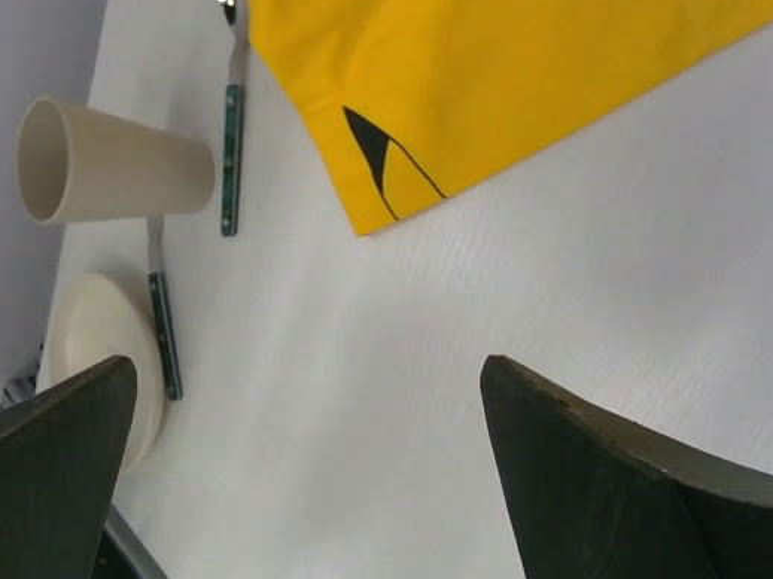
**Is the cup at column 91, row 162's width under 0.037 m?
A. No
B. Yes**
A. No

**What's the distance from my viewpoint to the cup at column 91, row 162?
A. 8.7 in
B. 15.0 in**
B. 15.0 in

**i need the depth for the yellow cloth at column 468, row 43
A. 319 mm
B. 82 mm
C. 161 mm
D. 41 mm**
A. 319 mm

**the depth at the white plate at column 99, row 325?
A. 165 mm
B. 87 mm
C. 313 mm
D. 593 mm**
D. 593 mm

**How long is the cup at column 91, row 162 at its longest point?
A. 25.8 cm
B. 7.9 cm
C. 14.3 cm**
C. 14.3 cm

